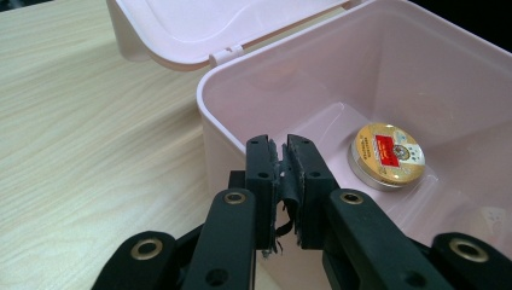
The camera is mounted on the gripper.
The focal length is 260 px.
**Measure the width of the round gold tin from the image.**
I'd estimate 6.6 cm.

